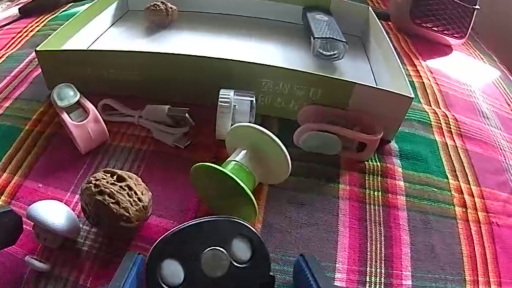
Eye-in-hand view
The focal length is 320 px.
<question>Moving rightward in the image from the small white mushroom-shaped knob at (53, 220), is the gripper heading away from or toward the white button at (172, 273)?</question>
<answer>toward</answer>
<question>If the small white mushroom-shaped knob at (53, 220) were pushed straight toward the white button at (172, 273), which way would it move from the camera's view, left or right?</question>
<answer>right</answer>
